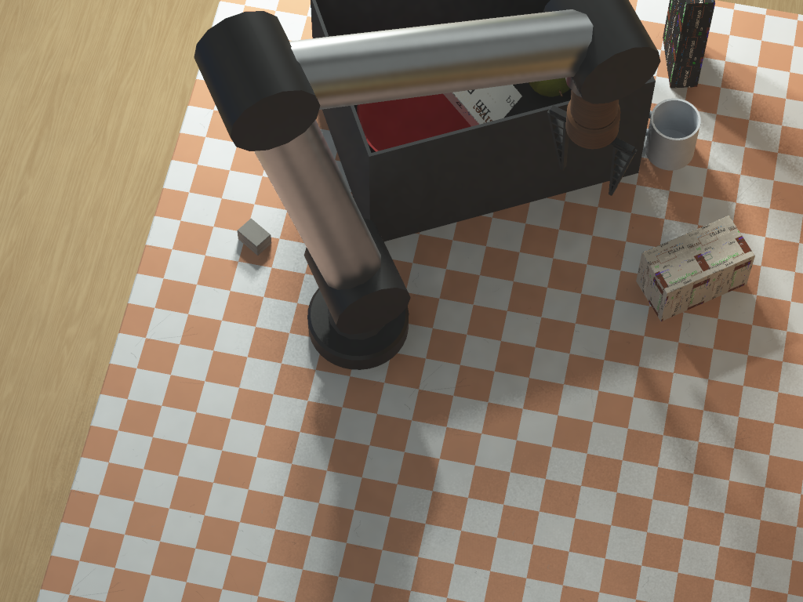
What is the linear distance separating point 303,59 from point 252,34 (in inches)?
2.32

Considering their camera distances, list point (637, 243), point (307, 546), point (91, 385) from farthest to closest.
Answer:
point (91, 385) → point (637, 243) → point (307, 546)

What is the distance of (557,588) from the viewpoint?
2.690 metres

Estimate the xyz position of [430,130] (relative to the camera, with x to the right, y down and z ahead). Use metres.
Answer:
(0.039, -0.233, 3.000)

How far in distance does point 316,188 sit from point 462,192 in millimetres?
459

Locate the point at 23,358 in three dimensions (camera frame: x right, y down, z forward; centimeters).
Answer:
(-62.4, 9.5, 363.3)

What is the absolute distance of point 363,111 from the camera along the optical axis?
296.8 centimetres

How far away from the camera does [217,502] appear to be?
8.999 ft

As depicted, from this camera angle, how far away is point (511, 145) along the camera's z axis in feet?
9.221

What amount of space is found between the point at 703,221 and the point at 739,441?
1.068 feet

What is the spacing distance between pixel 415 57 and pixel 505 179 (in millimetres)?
561

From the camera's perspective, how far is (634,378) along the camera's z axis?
2828 millimetres

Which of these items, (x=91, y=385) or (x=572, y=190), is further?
(x=91, y=385)

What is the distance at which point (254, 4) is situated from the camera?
3109 millimetres

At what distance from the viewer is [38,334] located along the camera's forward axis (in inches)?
143.90

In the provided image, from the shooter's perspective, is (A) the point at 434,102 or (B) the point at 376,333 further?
(A) the point at 434,102

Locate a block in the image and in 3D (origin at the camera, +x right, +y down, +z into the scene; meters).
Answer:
(254, 237), at (-0.194, -0.084, 2.898)

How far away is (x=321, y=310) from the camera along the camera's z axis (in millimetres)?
2834
